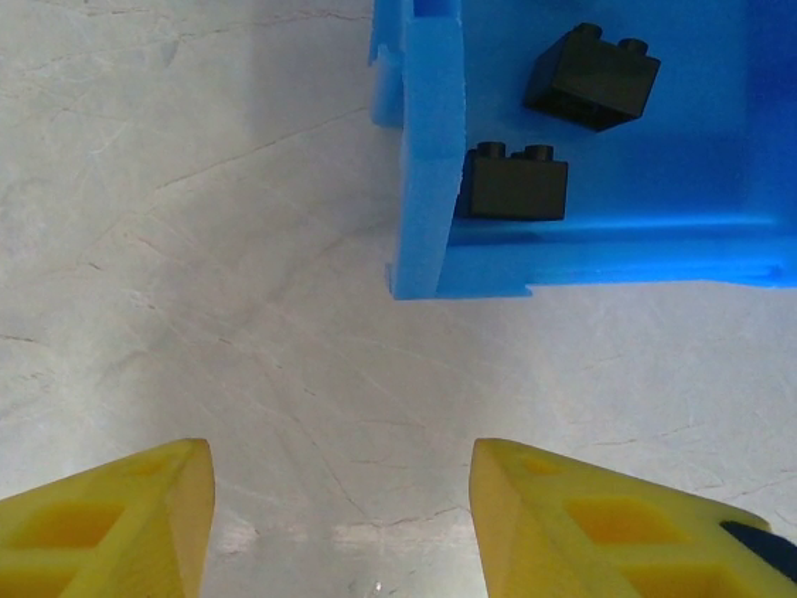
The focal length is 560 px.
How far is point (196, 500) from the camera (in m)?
0.084
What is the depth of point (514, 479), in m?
0.074
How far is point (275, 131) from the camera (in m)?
0.215
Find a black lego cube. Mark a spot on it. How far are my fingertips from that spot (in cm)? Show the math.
Where the fingertips would meet: pixel (340, 470), depth ≈ 9.3 cm
Black lego cube: pixel (591, 81), depth ≈ 17.8 cm
Ahead = object depth - fingertip depth = 17.8 - 9.3 = 8.5 cm
Right of the fingertips ≈ 8.2 cm
Down from the fingertips ≈ -9.3 cm
Total distance = √(ahead² + right² + down²) = √(8.5² + 8.2² + (-9.3)²) = 15.0 cm
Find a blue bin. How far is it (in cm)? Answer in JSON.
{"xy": [681, 193], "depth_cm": 21.0}
